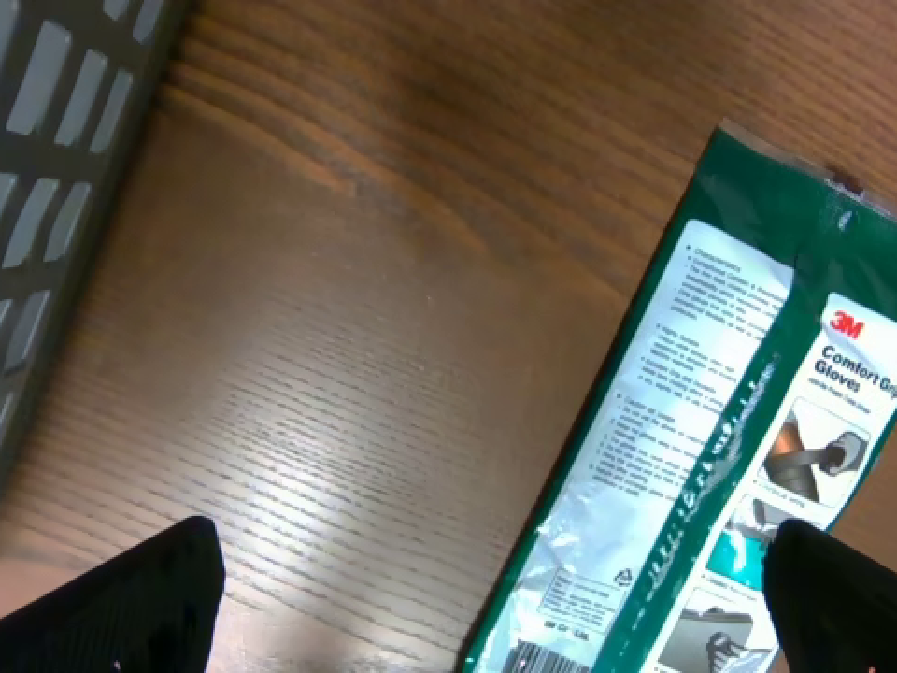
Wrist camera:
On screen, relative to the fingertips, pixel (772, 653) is lower.
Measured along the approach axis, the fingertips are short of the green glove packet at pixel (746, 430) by 14.3 centimetres.
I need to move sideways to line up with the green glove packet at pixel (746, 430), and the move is 11.0 centimetres right.
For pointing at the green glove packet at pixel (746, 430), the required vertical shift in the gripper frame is down.
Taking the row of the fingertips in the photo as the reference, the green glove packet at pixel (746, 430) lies above it.
